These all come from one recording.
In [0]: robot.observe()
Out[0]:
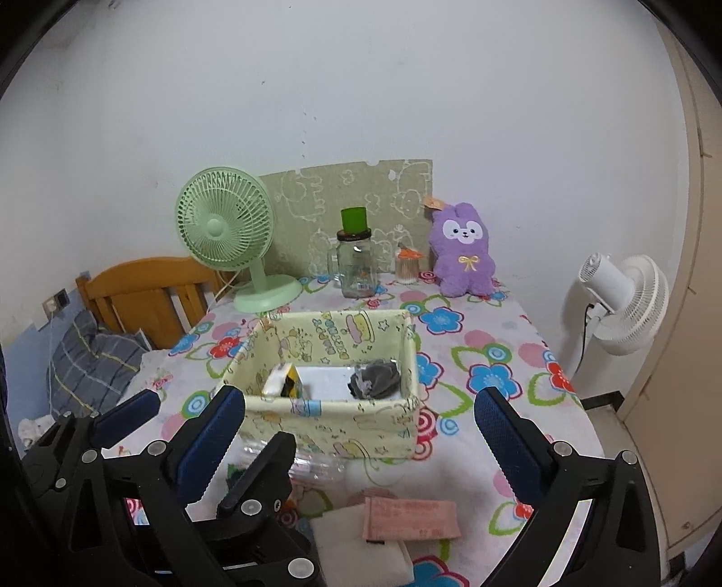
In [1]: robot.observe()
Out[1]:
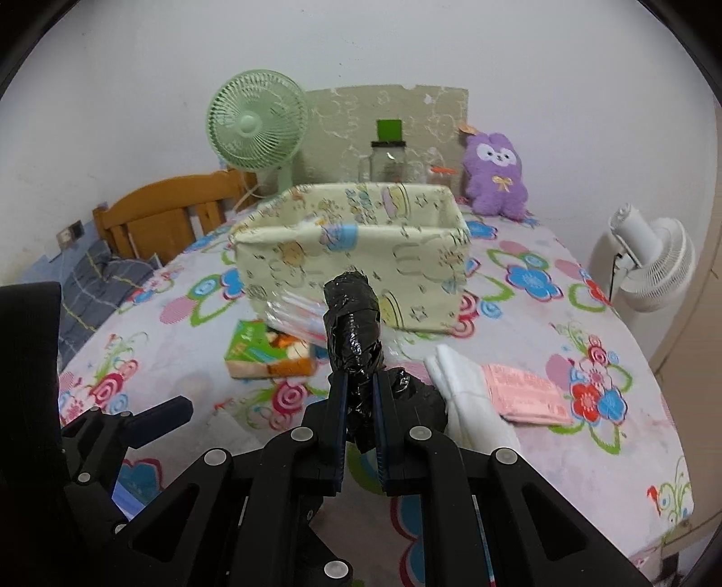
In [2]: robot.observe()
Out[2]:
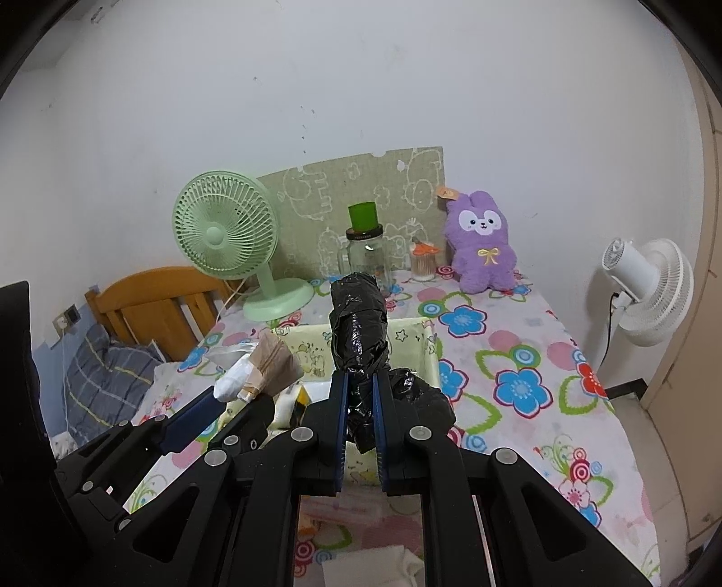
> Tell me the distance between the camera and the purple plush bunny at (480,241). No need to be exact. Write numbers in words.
Four hundred eighty-eight millimetres
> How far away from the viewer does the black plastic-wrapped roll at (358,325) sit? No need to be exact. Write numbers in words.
One hundred thirty millimetres
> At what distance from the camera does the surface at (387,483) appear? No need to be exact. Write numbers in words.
Sixty-five millimetres
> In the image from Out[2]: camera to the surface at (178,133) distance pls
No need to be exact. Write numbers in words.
Five hundred twenty millimetres
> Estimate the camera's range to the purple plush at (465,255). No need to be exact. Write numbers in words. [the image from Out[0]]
Five hundred thirty-eight millimetres
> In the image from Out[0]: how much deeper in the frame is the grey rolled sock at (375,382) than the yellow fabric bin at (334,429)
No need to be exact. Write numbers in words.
Sixty-three millimetres
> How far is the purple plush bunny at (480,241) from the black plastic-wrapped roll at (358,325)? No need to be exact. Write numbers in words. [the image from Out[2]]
Four hundred forty-nine millimetres
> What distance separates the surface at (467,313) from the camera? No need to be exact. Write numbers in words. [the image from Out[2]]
Four hundred sixty millimetres
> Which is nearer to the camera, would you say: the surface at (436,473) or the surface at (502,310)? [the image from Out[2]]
The surface at (436,473)
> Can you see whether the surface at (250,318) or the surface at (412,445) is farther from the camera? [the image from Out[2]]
The surface at (250,318)
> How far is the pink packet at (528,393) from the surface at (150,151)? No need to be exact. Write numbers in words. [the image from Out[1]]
One thousand one hundred fifty-eight millimetres
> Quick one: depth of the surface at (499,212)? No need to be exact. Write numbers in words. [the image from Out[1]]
Four hundred ninety millimetres
